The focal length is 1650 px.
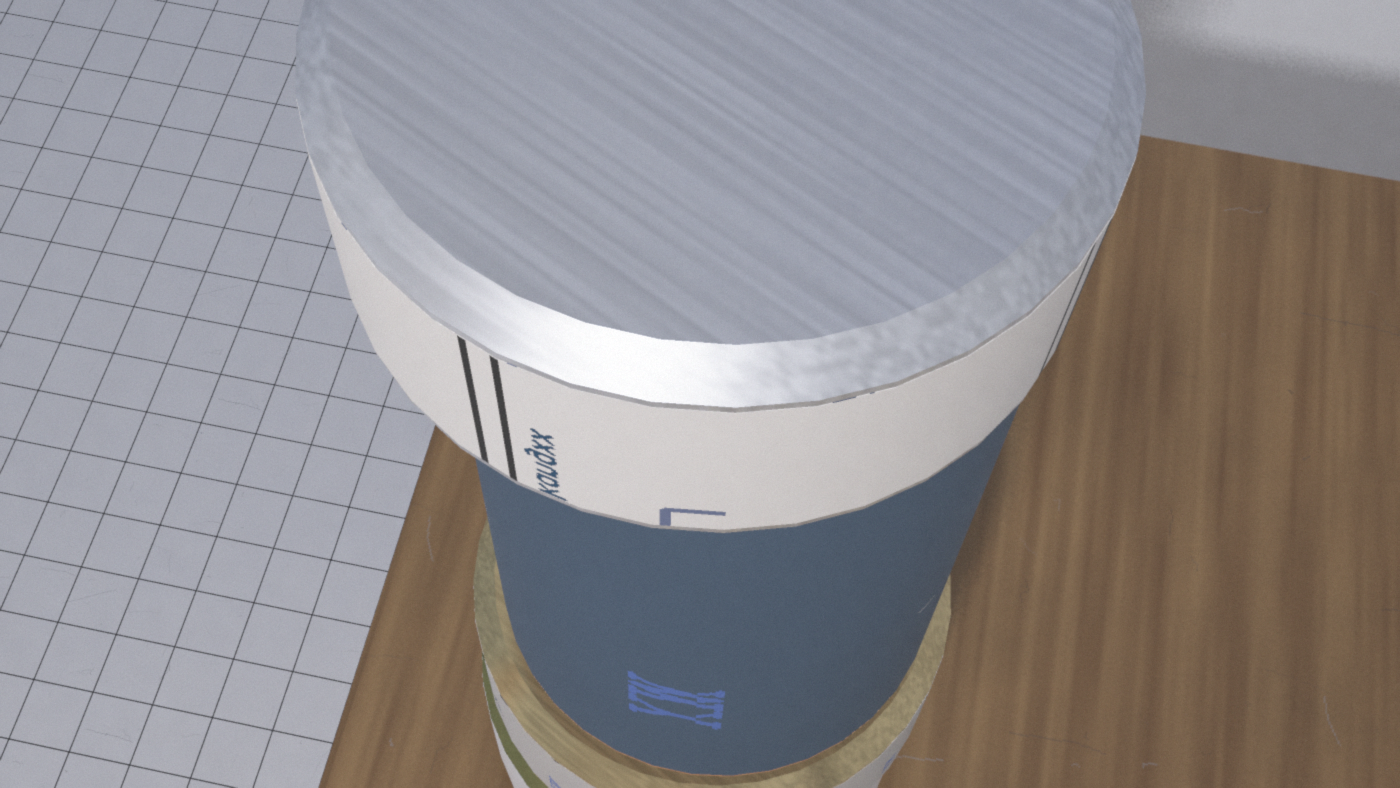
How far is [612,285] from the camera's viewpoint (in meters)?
0.146

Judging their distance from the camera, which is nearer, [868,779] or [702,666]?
[702,666]

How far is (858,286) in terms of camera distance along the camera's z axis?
0.147m

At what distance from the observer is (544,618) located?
0.777 feet

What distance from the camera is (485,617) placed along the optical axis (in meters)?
0.287

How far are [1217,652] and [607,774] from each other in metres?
0.154

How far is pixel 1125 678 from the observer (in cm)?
35.6

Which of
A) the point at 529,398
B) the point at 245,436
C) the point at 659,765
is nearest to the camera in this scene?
the point at 529,398

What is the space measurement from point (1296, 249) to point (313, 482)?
843 mm

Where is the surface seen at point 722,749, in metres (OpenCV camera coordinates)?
(0.003, 0.055, 0.255)

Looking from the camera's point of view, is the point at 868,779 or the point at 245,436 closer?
the point at 868,779

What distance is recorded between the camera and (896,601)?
21.9 cm

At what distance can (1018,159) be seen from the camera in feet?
0.506

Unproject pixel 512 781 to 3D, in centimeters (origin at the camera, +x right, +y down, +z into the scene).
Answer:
(-3.8, 7.8, 33.1)

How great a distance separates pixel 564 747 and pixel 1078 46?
0.159 meters

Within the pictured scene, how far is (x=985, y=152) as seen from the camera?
154 mm

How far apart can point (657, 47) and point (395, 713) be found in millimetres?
222

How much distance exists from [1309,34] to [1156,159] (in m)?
0.213

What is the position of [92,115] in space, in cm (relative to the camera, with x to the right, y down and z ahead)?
(-47.4, -21.7, 128.5)

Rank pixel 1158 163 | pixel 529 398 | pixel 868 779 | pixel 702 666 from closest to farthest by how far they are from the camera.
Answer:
pixel 529 398 → pixel 702 666 → pixel 868 779 → pixel 1158 163

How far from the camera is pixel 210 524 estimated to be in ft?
3.677
